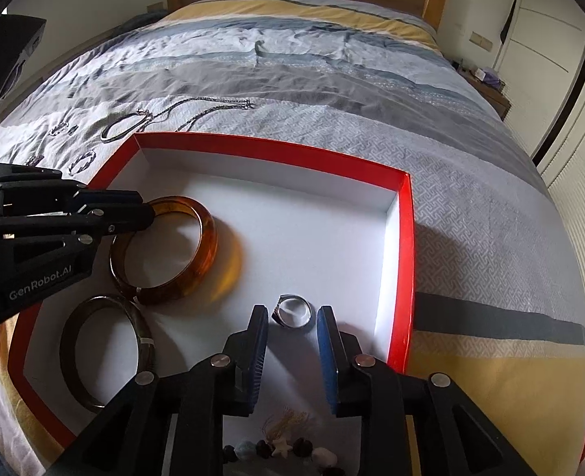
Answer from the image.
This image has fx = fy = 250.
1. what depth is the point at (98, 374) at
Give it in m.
The point at (98, 374) sits about 0.097 metres away.
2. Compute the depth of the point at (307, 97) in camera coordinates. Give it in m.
I'd say 0.246 metres.
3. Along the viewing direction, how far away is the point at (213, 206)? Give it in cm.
16.2 centimetres, roughly.
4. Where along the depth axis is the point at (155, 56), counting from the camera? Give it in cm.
43.8 centimetres or so.
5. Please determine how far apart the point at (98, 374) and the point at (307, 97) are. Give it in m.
I get 0.305 metres.
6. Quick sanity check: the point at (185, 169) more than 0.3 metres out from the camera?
No.
